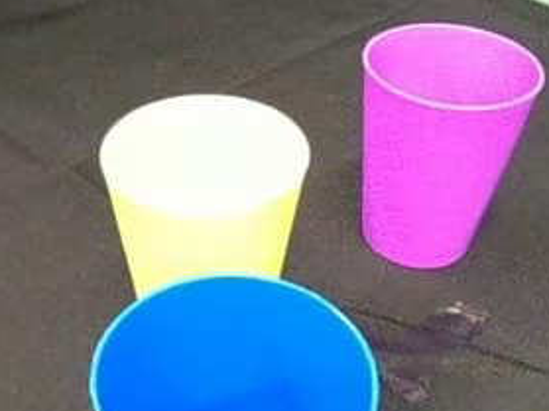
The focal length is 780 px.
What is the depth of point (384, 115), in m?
0.27
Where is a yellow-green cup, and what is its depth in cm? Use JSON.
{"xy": [203, 170], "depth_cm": 26.2}
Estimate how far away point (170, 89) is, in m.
0.43
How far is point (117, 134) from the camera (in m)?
0.24
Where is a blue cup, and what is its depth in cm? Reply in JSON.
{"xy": [233, 382], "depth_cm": 21.5}
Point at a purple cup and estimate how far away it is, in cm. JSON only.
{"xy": [443, 181], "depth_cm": 27.7}
